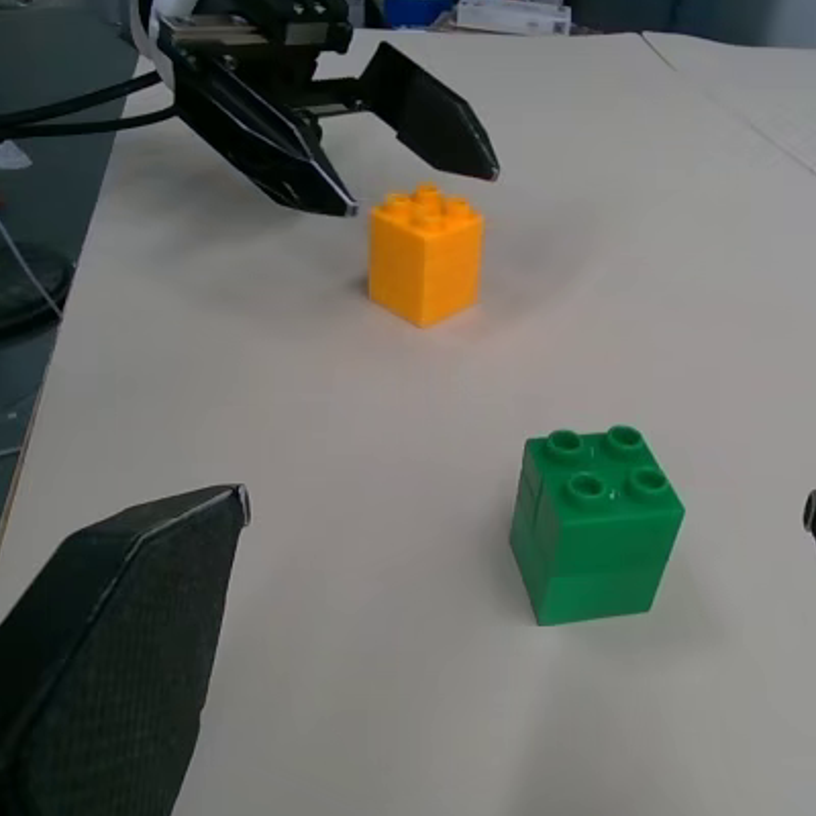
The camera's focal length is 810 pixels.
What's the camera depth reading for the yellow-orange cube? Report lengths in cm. Its depth is about 26.5 centimeters.
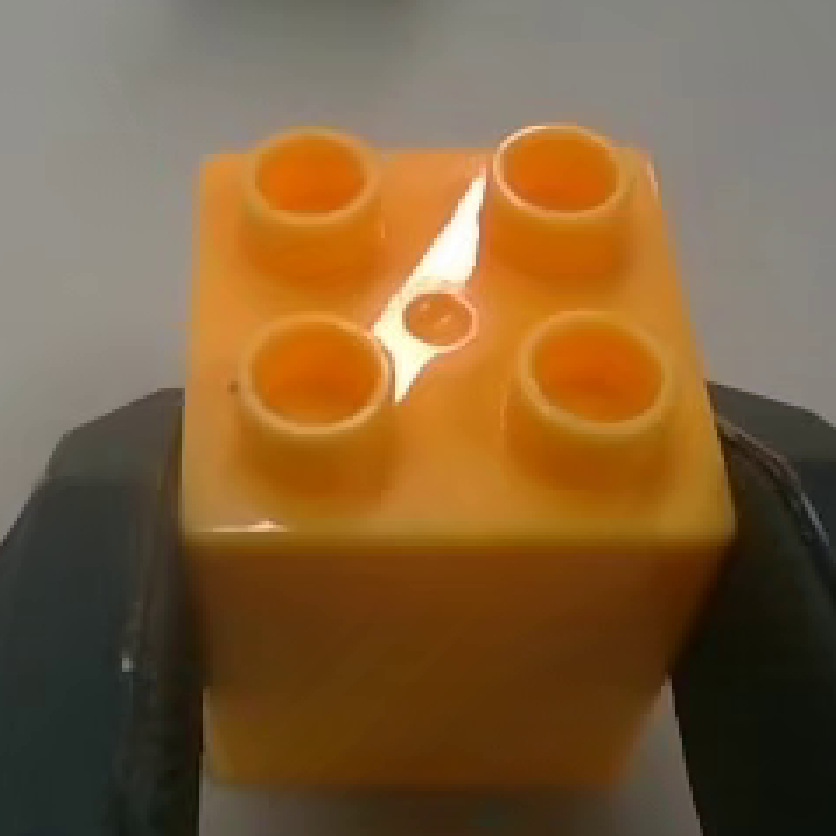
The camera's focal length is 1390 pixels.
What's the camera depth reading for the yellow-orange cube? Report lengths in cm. Its depth is about 7.7 centimeters.
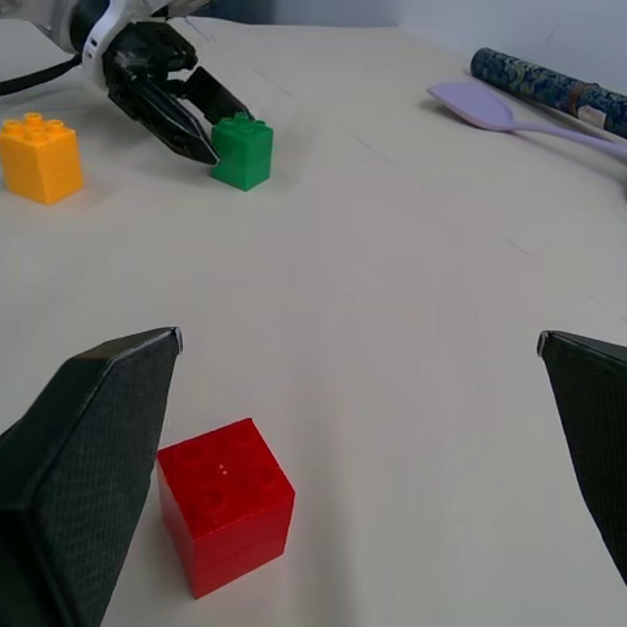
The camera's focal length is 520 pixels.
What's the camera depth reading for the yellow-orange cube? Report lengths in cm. Its depth is about 27.1 centimeters.
